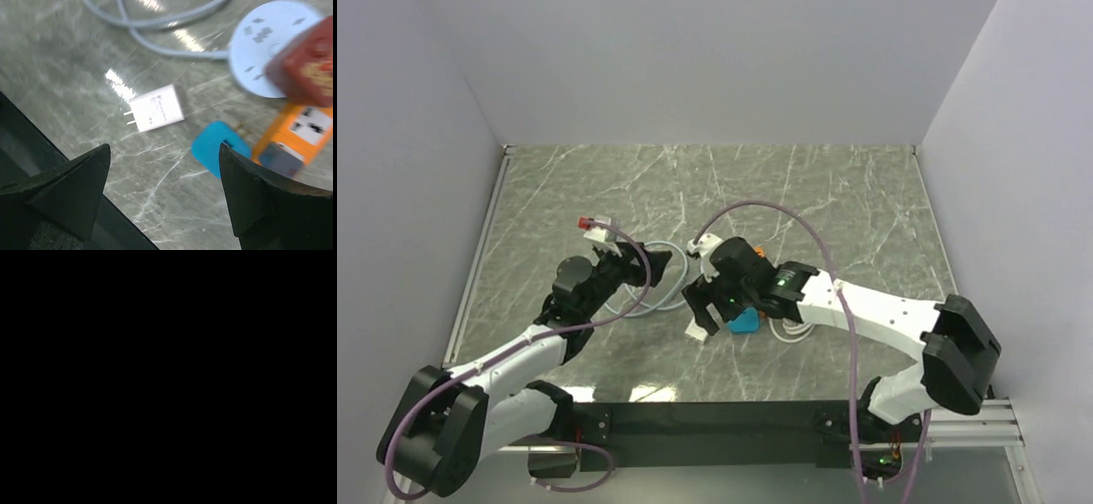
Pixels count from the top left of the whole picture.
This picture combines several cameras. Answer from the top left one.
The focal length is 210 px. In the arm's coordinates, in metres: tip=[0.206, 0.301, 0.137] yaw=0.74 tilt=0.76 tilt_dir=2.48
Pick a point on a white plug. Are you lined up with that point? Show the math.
White plug: at (156, 108)
Going straight down, the gripper lands at: (181, 125)
Gap right in the image ≈ -0.029 m
Gap up in the image ≈ 0.023 m
Image right, in the arm's axes = (cos(yaw), sin(yaw)) = (cos(0.74), sin(0.74)) = (0.738, 0.674)
Image up, in the arm's axes = (-sin(yaw), cos(yaw)) = (-0.674, 0.738)
Move = gap right * image right + gap up * image up = -0.029 * (0.738, 0.674) + 0.023 * (-0.674, 0.738) = (-0.037, -0.003) m
Target = tip + move = (0.206, 0.301) + (-0.037, -0.003) = (0.169, 0.298) m
Length of the move = sqrt((-0.037)^2 + (-0.003)^2) = 0.037 m
Lined up (within 0.02 m)? 0.037 >= 0.02, so no
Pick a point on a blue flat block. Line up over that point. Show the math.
Blue flat block: at (208, 144)
Going straight down, the gripper lands at: (181, 125)
Gap right in the image ≈ 0.035 m
Gap up in the image ≈ -0.021 m
Image right, in the arm's axes = (cos(yaw), sin(yaw)) = (cos(0.74), sin(0.74)) = (0.738, 0.674)
Image up, in the arm's axes = (-sin(yaw), cos(yaw)) = (-0.674, 0.738)
Move = gap right * image right + gap up * image up = 0.035 * (0.738, 0.674) + (-0.021) * (-0.674, 0.738) = (0.040, 0.008) m
Target = tip + move = (0.206, 0.301) + (0.040, 0.008) = (0.246, 0.309) m
Length of the move = sqrt(0.040^2 + 0.008^2) = 0.041 m
Lined up already (within 0.02 m)? 0.041 >= 0.02, so no
